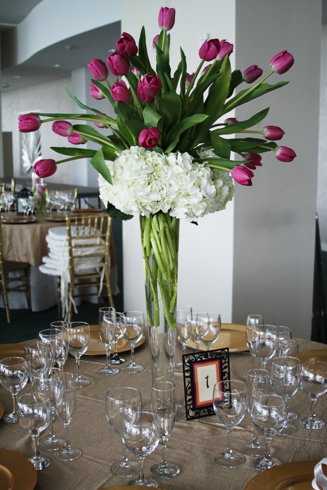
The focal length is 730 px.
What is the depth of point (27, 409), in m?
1.702
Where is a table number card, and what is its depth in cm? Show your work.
Pixel: (203, 380)
Endpoints: (191, 419), (212, 350)
Span in pixels = √((212 − 191)² + (419 − 350)²) = 72 px
Actual span ≈ 19.0 cm
Distance from the camera = focal length × actual span ÷ span in pixels = 730 × 19.0 ÷ 72 = 192.6 cm
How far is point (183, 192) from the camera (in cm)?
177.2
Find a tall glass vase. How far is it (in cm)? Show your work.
Pixel: (160, 290)
Endpoints: (160, 212), (163, 380)
Span in pixels = √((163 − 160)² + (380 − 212)²) = 168 px
Actual span ≈ 43.7 cm
Distance from the camera = focal length × actual span ÷ span in pixels = 730 × 43.7 ÷ 168 = 189.9 cm
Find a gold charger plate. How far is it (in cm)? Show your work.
Pixel: (227, 339)
Endpoints: (187, 346), (245, 336)
Span in pixels = √((245 − 187)² + (346 − 336)²) = 59 px
Actual span ≈ 19.8 cm
Distance from the camera = focal length × actual span ÷ span in pixels = 730 × 19.8 ÷ 59 = 245.0 cm
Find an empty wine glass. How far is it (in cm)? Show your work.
Pixel: (116, 419)
Endpoints: (122, 387), (123, 475)
Span in pixels = √((123 − 122)² + (475 − 387)²) = 88 px
Actual span ≈ 20.1 cm
Distance from the camera = focal length × actual span ÷ span in pixels = 730 × 20.1 ÷ 88 = 166.7 cm
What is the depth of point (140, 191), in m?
1.757
